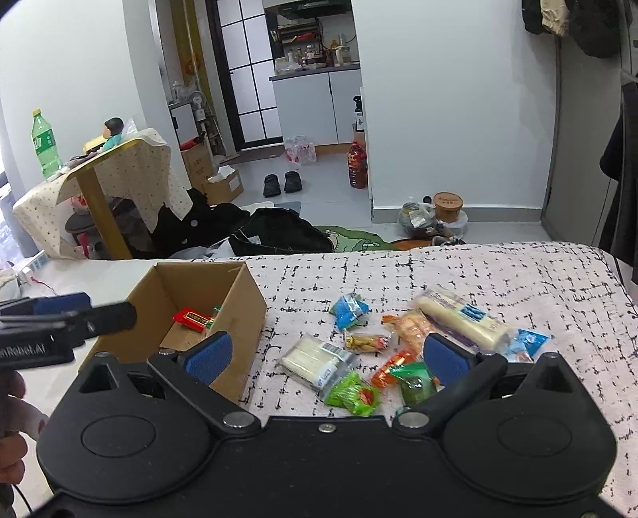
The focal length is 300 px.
Q1. Which sits closer to the camera, the red packet at (192, 319) or the open cardboard box, in this frame?
a: the red packet
b: the open cardboard box
A1. b

Q2. Which sits closer to the camera, the blue packet at (350, 310) or the white packet at (315, 361), in this frame?
a: the white packet
b: the blue packet
A2. a

Q3. Which sits closer to the camera, the long cream roll or the green packet at (353, 395), in this frame?
a: the green packet
b: the long cream roll
A3. a

Q4. How wide is the blue packet at (350, 310) where the fingers would close on it?
a: 0.045 m
b: 0.021 m
A4. a

Q5. How far apart, point to point, are the open cardboard box at (243, 303) and the blue packet at (350, 310)?
a: 0.129 m
b: 0.077 m
A5. a

Q6. What's the as-the-crow-flies distance from the white packet at (315, 361) to the orange packet at (393, 367)?
a: 0.175 m
b: 0.083 m
c: 0.369 m
d: 0.779 m
A6. b

